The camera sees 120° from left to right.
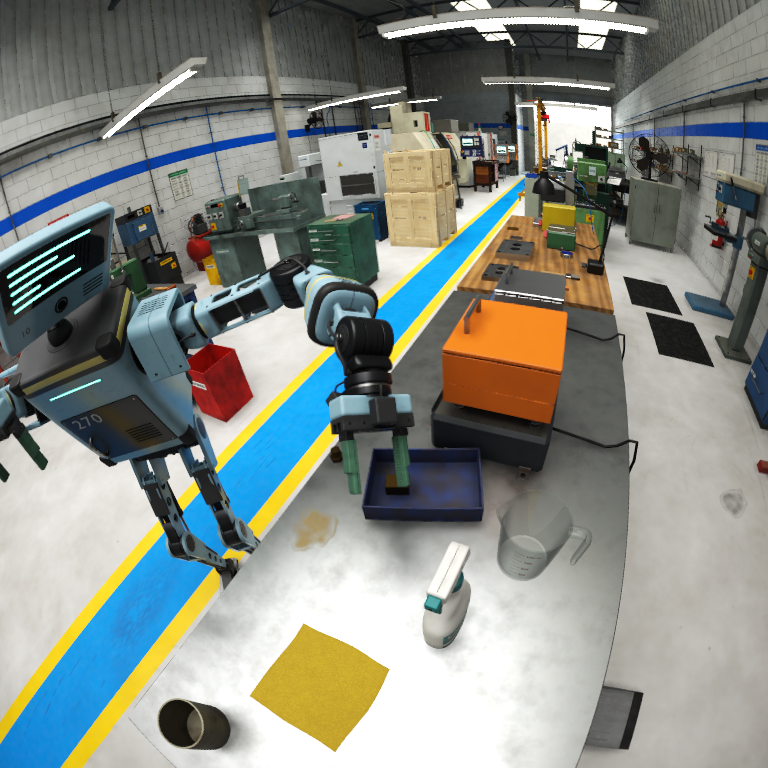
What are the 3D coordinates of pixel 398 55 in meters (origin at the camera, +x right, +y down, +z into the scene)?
(0.539, -12.214, 9.694)

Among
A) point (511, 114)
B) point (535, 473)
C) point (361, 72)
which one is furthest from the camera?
point (511, 114)

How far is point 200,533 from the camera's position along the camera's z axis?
1648mm

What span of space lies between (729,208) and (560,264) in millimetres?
3751

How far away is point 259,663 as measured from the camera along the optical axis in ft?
1.59

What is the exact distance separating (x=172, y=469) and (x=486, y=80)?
7475 millimetres

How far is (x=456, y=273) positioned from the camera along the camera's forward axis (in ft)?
13.06

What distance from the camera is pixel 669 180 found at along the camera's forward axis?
4.93m

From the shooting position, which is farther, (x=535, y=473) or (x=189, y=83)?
(x=189, y=83)

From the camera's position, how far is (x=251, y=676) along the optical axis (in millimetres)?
464

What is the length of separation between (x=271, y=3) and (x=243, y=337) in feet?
27.64

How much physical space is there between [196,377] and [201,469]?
1.29 meters

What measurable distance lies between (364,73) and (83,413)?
12494mm

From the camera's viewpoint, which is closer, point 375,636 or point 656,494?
point 375,636

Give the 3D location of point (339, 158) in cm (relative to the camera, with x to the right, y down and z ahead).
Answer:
(-71.3, -361.1, 505.5)

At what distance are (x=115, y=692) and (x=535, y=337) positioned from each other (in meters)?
2.14

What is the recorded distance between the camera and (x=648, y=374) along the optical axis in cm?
221.3

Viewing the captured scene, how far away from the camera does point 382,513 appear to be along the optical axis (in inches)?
27.61

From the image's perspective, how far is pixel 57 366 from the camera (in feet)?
1.84

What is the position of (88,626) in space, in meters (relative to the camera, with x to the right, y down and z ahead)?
(-1.530, 1.256, 1.144)

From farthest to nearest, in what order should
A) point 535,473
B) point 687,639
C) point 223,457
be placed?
point 223,457
point 687,639
point 535,473

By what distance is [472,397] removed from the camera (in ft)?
2.38

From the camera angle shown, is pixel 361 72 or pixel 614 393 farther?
pixel 361 72
